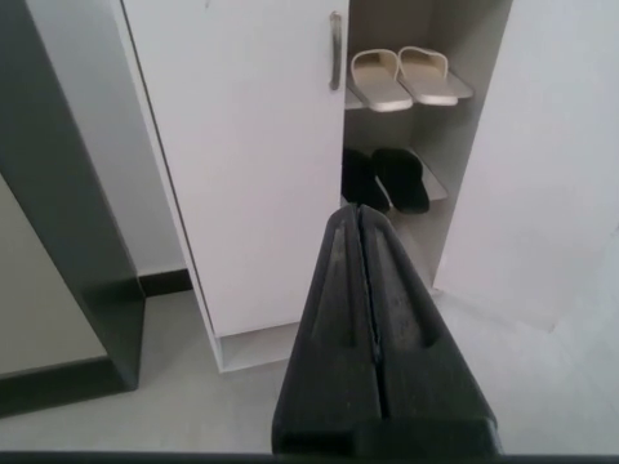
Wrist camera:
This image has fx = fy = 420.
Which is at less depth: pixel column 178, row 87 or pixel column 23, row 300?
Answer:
pixel column 178, row 87
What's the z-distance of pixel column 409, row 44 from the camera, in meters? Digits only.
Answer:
0.817
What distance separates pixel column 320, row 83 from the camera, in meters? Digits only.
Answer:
0.530
